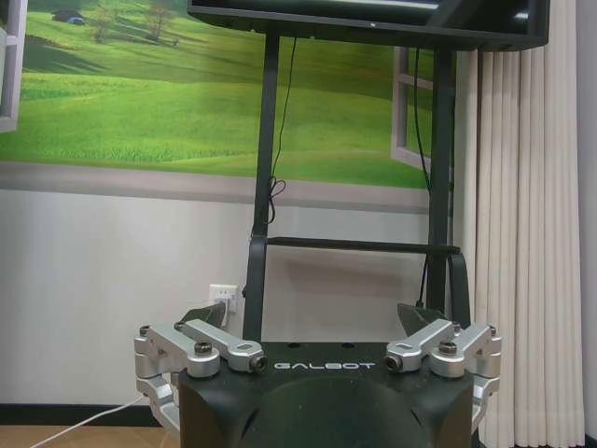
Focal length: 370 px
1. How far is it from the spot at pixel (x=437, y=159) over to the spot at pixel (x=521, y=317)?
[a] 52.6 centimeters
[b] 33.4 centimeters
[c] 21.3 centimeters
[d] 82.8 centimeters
[a] 52.6 centimeters
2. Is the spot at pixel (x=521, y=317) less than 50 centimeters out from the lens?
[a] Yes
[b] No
[b] No
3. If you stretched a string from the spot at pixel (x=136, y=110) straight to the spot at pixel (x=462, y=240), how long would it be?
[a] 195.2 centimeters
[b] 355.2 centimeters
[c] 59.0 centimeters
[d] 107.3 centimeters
[d] 107.3 centimeters
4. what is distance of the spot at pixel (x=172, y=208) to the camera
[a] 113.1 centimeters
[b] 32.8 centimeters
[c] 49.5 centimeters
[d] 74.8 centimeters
[a] 113.1 centimeters
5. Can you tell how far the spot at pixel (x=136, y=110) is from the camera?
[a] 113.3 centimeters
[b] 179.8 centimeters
[a] 113.3 centimeters
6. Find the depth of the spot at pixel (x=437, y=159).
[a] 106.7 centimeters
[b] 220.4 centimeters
[a] 106.7 centimeters
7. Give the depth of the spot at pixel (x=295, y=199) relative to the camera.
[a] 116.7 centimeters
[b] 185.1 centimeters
[a] 116.7 centimeters
